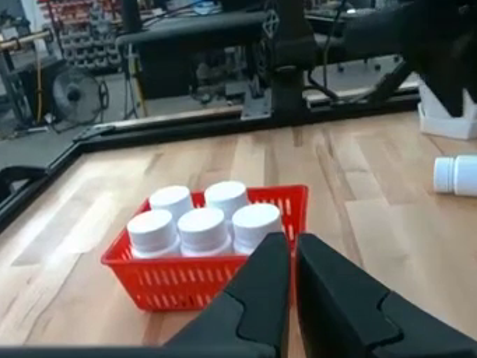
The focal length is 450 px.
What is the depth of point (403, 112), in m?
0.674
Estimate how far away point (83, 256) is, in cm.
44.3
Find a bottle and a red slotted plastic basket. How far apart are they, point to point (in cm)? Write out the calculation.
Bottle: at (467, 175), depth ≈ 42.7 cm
Red slotted plastic basket: at (176, 283), depth ≈ 33.3 cm
Offset in the image plane ≈ 27.2 cm
Depth offset = 42.7 - 33.3 = 9.4 cm
Distance = √(offset in the image plane² + depth offset²) = √(27.2² + 9.4²) = 28.8 cm
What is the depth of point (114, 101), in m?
3.549
